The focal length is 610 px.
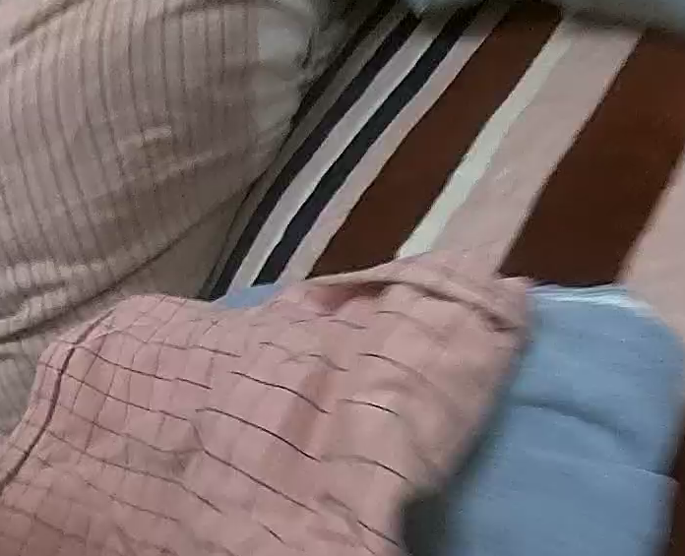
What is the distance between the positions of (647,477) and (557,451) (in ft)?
0.10

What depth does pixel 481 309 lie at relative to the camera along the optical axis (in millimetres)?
190

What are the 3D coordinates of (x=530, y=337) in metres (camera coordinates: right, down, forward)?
(0.064, 0.019, 0.199)

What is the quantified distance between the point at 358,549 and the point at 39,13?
46.2 centimetres

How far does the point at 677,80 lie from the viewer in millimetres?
322

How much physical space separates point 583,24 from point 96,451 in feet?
1.41

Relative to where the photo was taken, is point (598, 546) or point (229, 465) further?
point (229, 465)

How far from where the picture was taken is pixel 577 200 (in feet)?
1.04

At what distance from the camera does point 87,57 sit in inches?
15.69

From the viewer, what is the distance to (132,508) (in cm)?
24.6

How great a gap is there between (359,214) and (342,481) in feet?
1.01

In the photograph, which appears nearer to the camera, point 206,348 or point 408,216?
point 206,348

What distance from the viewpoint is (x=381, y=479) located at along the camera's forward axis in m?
0.15

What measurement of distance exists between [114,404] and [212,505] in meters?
0.12

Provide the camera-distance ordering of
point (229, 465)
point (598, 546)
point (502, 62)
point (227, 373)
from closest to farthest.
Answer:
point (598, 546), point (229, 465), point (227, 373), point (502, 62)

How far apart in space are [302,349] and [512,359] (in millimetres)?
77

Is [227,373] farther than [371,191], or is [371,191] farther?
[371,191]

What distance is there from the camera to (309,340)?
0.23 meters

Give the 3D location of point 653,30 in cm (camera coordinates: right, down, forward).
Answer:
(19.9, -18.7, 36.0)

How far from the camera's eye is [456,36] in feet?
1.71

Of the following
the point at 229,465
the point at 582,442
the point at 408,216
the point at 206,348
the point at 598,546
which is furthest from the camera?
the point at 408,216

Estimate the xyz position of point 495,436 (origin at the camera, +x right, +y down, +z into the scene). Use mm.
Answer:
(50, 51, 187)

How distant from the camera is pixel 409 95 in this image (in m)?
0.51
